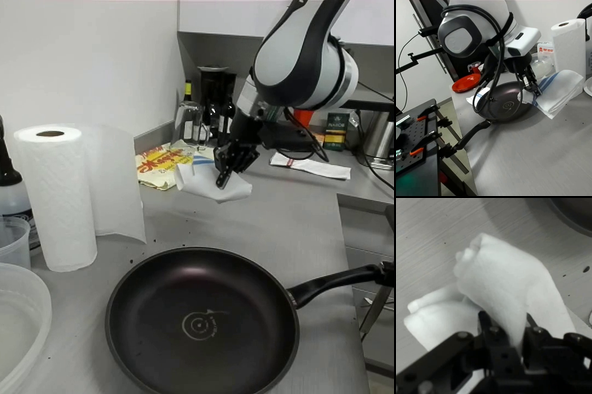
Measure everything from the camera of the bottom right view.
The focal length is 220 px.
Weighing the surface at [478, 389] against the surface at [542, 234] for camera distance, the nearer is the surface at [478, 389].
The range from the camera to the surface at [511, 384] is 8.1 cm.
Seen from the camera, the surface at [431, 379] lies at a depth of 8.6 cm.
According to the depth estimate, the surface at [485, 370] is 12.3 cm from the camera.
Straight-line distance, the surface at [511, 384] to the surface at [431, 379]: 3.2 cm.
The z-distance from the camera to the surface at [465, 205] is 27.6 cm.
